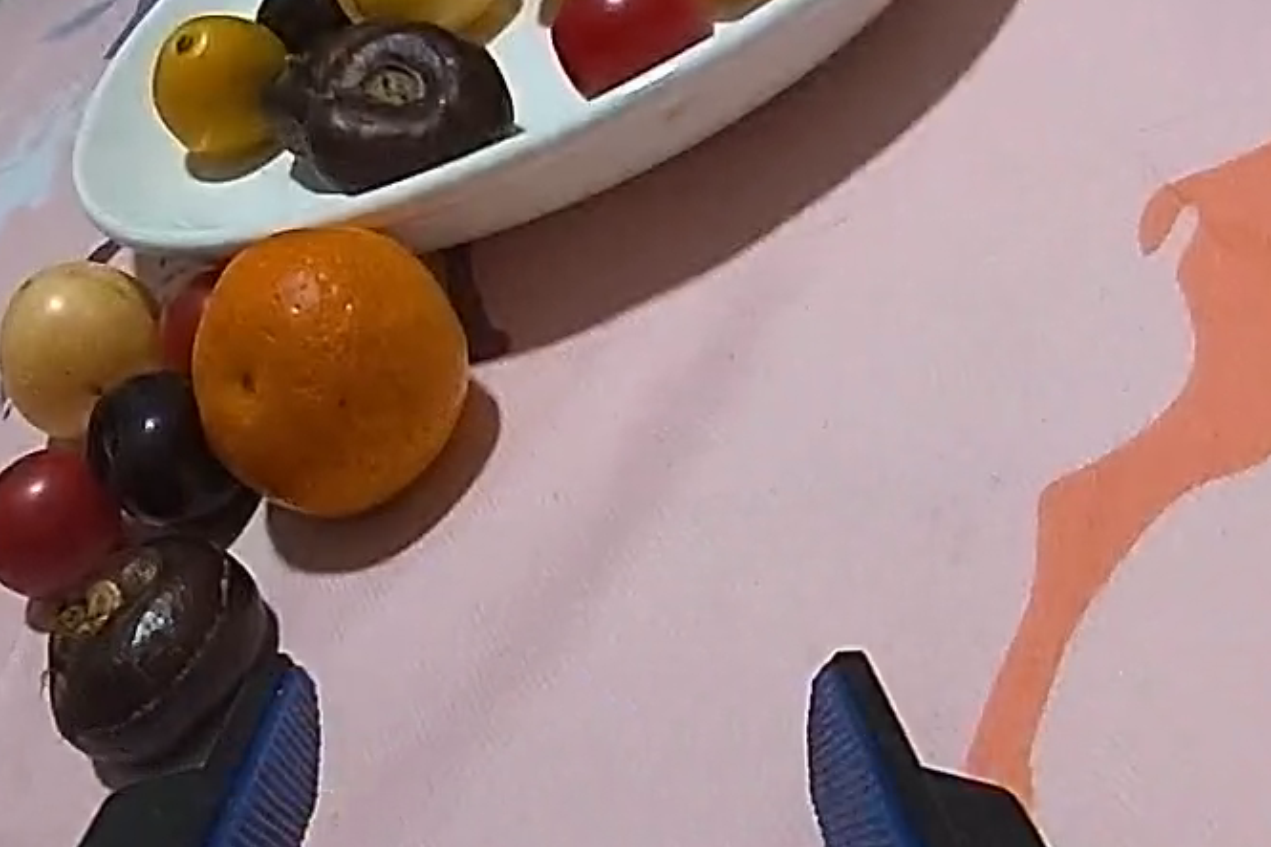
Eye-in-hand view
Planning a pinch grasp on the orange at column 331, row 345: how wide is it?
~45 mm.
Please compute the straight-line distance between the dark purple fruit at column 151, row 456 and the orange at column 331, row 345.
~50 mm.
